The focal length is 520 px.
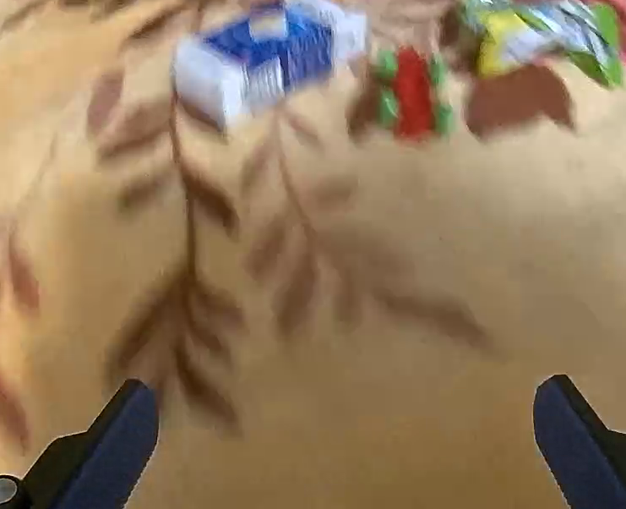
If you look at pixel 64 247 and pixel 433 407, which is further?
pixel 64 247

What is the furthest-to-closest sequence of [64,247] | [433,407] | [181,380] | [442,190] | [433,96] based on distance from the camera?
[433,96], [442,190], [64,247], [181,380], [433,407]

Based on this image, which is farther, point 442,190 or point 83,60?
point 83,60

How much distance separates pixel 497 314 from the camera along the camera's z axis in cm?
19.5

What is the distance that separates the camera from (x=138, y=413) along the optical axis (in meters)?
0.102

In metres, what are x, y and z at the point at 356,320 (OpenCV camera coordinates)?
(0.017, 0.027, 0.211)

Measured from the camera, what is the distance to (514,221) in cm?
24.4

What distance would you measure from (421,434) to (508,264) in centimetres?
9.3

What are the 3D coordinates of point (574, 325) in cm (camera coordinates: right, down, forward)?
(10.2, 2.8, 18.4)

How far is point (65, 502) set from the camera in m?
0.072

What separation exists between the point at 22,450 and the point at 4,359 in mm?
42

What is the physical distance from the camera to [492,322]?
0.630ft

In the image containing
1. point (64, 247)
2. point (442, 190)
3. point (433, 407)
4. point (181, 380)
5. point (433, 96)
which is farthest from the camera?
point (433, 96)

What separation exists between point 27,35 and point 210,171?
0.810ft

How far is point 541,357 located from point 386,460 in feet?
0.228

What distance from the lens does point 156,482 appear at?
0.516 ft

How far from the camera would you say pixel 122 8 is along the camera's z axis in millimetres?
368

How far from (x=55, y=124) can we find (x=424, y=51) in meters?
0.243

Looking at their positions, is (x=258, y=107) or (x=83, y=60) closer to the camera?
(x=258, y=107)

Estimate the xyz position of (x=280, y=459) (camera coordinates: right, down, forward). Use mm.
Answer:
(-12, 67, 162)

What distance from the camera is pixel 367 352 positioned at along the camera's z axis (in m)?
0.191

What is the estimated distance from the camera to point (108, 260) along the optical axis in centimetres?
22.6

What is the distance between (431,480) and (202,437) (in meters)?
0.079
